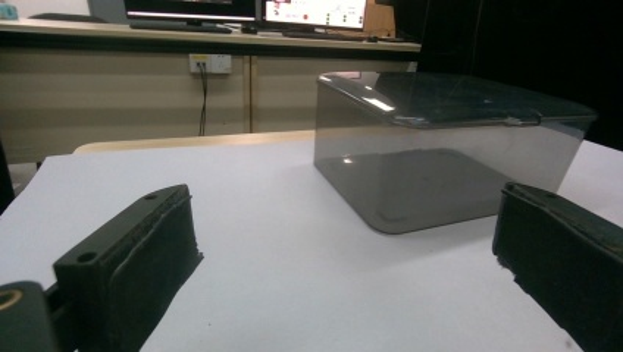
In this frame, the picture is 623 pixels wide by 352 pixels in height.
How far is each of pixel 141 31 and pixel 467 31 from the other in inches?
51.76

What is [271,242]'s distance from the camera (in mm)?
247

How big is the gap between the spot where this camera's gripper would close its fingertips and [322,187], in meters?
0.219

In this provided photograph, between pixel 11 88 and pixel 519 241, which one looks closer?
pixel 519 241

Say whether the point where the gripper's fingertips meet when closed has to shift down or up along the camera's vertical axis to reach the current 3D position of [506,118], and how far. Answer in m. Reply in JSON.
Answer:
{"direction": "up", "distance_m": 0.053}

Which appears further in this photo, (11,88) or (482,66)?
(482,66)

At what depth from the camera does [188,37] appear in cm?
124.5

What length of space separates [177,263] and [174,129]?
1483mm

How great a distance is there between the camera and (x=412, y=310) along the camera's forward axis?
198mm

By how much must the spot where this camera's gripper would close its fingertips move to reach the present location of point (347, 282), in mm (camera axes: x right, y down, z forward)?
(14, 64, 102)

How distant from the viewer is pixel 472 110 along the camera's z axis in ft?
0.807

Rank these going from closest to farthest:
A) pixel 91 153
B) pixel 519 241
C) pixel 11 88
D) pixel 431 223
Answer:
pixel 519 241
pixel 431 223
pixel 91 153
pixel 11 88

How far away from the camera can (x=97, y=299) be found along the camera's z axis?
56 mm

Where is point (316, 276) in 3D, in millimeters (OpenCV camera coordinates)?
(3, 69, 218)

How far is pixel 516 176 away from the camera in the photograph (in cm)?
29.0

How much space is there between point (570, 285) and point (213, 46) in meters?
1.439

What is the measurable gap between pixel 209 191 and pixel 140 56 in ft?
3.967

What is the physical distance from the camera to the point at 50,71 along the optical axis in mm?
1164

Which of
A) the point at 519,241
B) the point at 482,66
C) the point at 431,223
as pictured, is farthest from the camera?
the point at 482,66

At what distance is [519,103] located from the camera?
28.1cm

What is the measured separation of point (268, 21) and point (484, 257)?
1735mm

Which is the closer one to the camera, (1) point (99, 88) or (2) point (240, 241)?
(2) point (240, 241)

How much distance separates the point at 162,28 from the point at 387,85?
1351 mm

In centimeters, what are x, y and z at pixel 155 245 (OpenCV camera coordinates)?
(-3.5, 1.5, 7.0)

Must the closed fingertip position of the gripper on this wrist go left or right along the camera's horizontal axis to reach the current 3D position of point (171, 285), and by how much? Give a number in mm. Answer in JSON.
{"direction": "left", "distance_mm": 44}

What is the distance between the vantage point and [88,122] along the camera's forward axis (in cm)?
128.3

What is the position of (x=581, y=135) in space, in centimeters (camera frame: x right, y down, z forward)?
(25.1, -3.8, 29.5)
